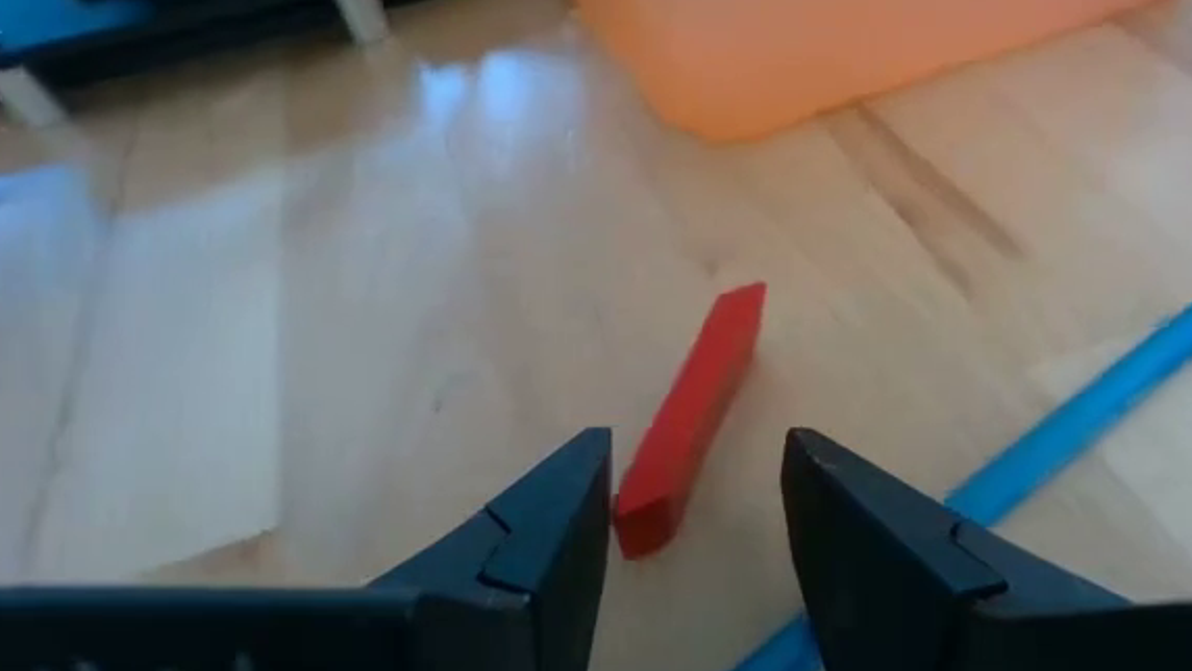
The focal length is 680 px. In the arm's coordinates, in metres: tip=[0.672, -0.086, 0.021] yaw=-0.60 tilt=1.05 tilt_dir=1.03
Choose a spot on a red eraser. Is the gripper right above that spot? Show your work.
Red eraser: at (692, 411)
Going straight down, the gripper lands at: (706, 484)
Offset right in the picture ≈ -0.001 m
Offset up in the picture ≈ 0.010 m
Picture right, in the arm's axes = (cos(yaw), sin(yaw)) = (cos(-0.60), sin(-0.60)) = (0.825, -0.565)
Picture up, in the arm's axes = (-sin(yaw), cos(yaw)) = (0.565, 0.825)
Move = offset right · picture right + offset up · picture up = -0.001 · (0.825, -0.565) + 0.010 · (0.565, 0.825) = (0.005, 0.009) m
Goal = tip + move = (0.672, -0.086) + (0.005, 0.009) = (0.677, -0.077) m
Length of the move = √(0.005² + 0.009²) = 0.010 m
Lined up (within 0.02 m)? 0.010 < 0.02, so yes
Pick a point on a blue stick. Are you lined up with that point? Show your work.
Blue stick: at (1082, 411)
Going straight down, the gripper lands at: (706, 484)
Offset right in the picture ≈ 0.068 m
Offset up in the picture ≈ 0.012 m
Picture right, in the arm's axes = (cos(yaw), sin(yaw)) = (cos(-0.60), sin(-0.60)) = (0.825, -0.565)
Picture up, in the arm's axes = (-sin(yaw), cos(yaw)) = (0.565, 0.825)
Move = offset right · picture right + offset up · picture up = 0.068 · (0.825, -0.565) + 0.012 · (0.565, 0.825) = (0.063, -0.029) m
Goal = tip + move = (0.672, -0.086) + (0.063, -0.029) = (0.735, -0.115) m
Length of the move = √(0.063² + (-0.029)²) = 0.069 m
Lined up (within 0.02 m)? 0.069 ≥ 0.02, so no
